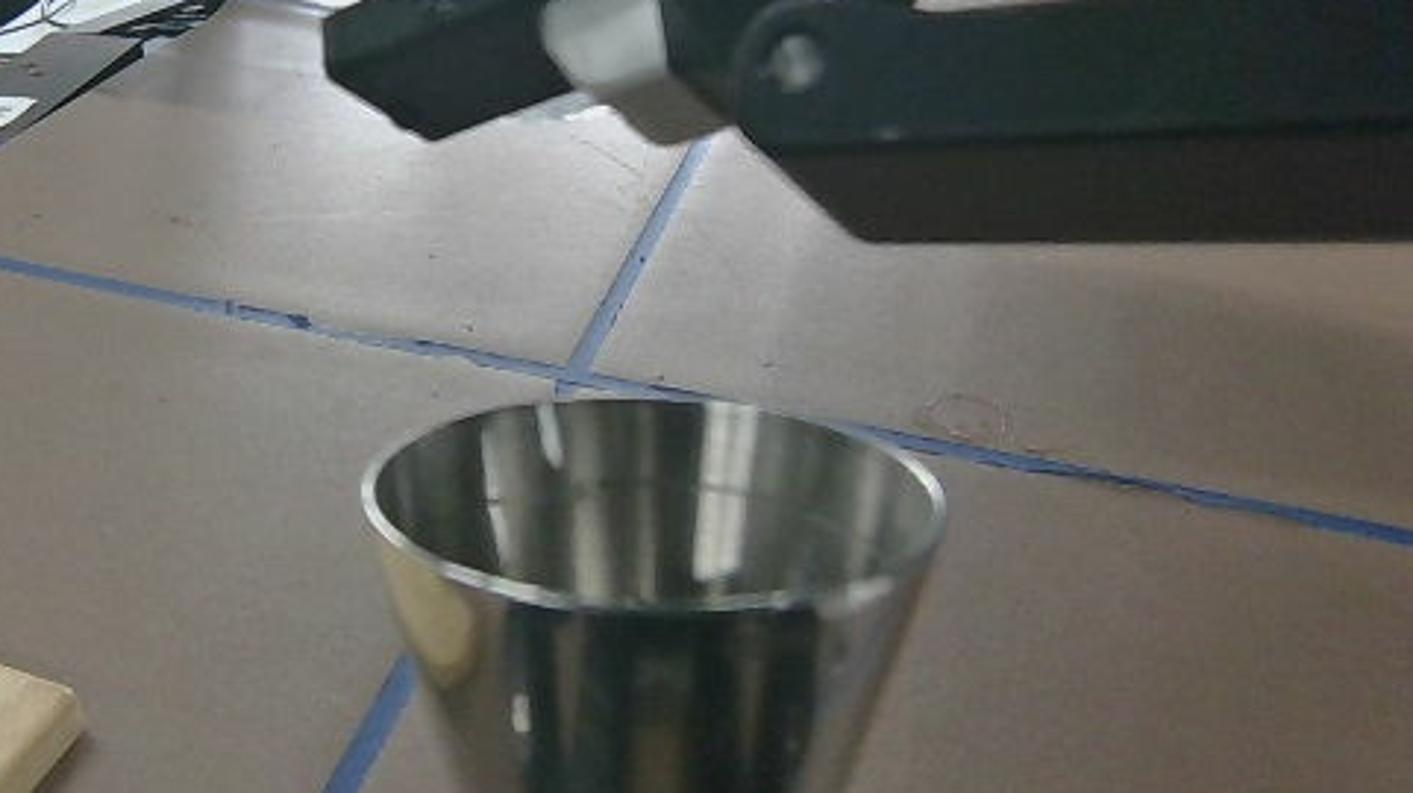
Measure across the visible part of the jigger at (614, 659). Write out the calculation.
Real size ≈ 7.5 cm
Edges: (415, 659), (888, 659)
Apparent size = 888 - 415 = 473 px
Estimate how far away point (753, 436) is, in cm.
25.3
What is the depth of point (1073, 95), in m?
0.11
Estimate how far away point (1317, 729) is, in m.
0.43
